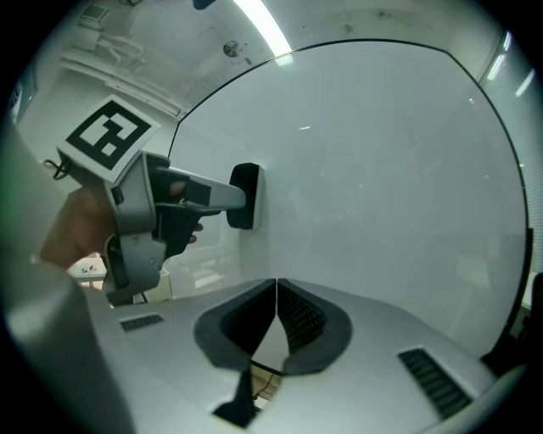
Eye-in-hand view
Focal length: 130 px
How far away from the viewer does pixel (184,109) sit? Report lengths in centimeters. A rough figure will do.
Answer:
131 cm
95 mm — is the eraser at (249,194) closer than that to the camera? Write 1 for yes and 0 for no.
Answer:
0
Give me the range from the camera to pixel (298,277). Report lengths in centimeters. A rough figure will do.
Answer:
18 cm
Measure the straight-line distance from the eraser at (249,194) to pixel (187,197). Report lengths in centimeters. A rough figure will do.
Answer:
10 cm
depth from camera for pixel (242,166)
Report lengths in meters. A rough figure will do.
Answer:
0.21 m
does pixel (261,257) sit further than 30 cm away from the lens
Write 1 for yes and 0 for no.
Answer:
0
